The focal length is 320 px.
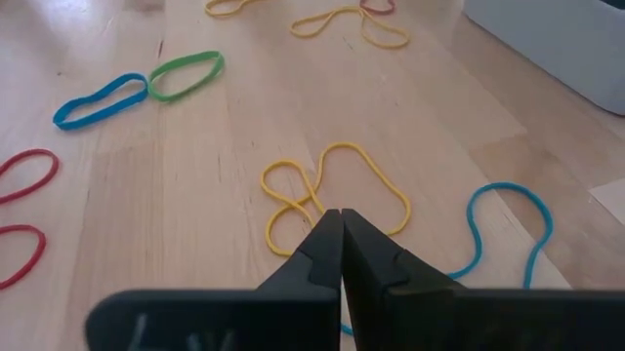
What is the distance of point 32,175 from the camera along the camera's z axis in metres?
0.21

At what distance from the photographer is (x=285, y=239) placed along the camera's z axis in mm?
169

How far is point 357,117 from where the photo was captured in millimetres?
225

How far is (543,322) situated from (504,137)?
0.662ft

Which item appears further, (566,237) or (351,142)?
(351,142)

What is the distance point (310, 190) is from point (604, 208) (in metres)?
0.16

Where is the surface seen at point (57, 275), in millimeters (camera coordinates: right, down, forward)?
(-132, 52, 164)

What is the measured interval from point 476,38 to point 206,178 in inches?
10.12

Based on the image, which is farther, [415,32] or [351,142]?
[415,32]

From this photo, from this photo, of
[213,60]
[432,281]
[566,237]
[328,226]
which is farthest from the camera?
[213,60]

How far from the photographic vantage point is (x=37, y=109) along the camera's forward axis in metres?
0.25

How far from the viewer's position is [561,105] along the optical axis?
0.22 m

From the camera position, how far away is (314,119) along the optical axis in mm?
226

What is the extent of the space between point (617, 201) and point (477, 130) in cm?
8.2

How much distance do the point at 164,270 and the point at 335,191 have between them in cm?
10.1

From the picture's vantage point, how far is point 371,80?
250 mm

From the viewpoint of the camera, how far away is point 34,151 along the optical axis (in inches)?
8.73

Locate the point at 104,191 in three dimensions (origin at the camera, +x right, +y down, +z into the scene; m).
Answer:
(-0.129, 0.010, 0.197)

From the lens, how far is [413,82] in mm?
245

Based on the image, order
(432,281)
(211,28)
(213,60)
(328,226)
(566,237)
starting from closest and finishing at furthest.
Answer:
1. (432,281)
2. (328,226)
3. (566,237)
4. (213,60)
5. (211,28)

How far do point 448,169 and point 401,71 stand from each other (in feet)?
0.34

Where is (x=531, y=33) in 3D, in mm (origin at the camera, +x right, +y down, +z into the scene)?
(165, -107, 234)

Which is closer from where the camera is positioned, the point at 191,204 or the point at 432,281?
the point at 432,281
